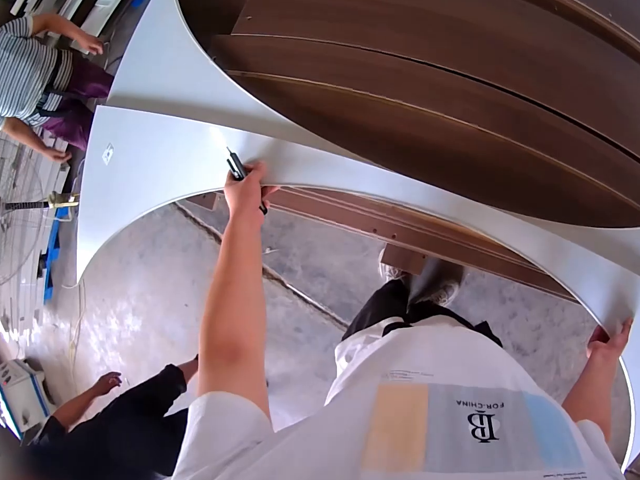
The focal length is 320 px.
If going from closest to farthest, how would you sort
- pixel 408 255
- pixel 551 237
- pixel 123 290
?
pixel 551 237
pixel 408 255
pixel 123 290

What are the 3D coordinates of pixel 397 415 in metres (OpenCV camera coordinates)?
(0.062, 0.150, 0.238)

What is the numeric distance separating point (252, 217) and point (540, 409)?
0.51 metres

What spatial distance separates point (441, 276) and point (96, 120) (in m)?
1.58

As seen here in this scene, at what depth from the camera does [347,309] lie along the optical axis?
1526 mm

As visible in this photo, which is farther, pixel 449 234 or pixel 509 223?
pixel 449 234

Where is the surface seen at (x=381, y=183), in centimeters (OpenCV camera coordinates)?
(11.2, -10.4, 57.3)

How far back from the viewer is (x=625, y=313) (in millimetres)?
449

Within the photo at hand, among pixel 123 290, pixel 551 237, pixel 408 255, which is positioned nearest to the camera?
pixel 551 237

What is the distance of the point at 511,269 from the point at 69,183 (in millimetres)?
2702

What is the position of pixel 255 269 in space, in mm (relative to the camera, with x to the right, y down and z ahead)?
(-106, 47, 513)

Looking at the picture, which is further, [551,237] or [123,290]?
[123,290]

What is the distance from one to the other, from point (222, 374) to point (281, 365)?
4.396 ft

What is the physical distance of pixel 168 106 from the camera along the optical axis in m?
0.66

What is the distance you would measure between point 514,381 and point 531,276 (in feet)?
1.27

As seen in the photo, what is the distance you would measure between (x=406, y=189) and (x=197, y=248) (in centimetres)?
138.1

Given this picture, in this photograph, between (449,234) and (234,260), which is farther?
(449,234)

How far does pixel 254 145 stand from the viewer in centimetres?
60.8

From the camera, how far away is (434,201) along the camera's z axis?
1.828 feet

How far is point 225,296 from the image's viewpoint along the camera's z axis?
17.74 inches

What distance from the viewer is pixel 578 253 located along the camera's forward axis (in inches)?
18.77

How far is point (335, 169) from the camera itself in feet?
1.93

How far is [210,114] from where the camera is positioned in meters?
0.63
